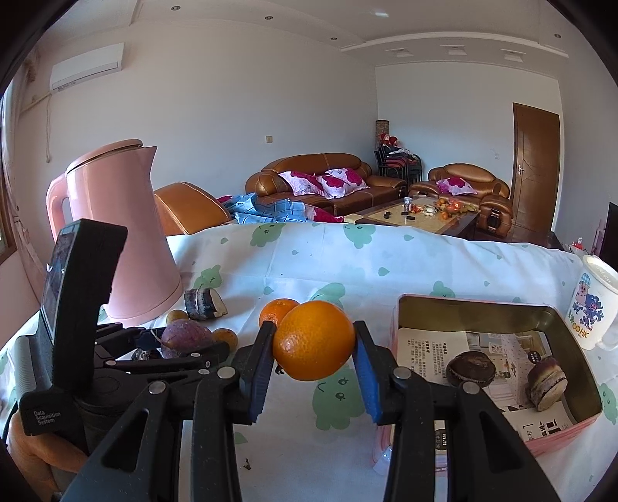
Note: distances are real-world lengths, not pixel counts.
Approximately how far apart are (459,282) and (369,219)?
4.537 feet

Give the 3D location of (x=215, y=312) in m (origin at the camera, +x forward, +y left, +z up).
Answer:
(0.252, 0.110, -0.053)

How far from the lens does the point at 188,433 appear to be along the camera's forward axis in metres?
0.125

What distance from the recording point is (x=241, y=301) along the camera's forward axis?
0.292 meters

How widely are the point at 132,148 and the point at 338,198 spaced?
2399mm

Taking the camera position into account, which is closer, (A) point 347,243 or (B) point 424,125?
(A) point 347,243

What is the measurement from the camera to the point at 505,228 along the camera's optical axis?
2.275 meters

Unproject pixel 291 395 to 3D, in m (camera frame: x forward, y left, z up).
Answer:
(0.172, 0.017, -0.105)

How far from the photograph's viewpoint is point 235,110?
2155mm

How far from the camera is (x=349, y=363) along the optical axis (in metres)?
0.198

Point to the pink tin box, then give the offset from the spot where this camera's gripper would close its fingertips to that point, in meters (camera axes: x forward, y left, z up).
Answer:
(475, 302), offset (0.058, -0.157, 0.001)

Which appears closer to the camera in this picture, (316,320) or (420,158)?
(316,320)

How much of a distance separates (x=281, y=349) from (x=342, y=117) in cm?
402.4

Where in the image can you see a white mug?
[592, 305]

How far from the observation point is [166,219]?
1.115m

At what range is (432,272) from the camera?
27.6 cm

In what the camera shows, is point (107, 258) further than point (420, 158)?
No

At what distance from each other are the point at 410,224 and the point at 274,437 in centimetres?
155.8

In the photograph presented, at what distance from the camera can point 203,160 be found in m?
2.134
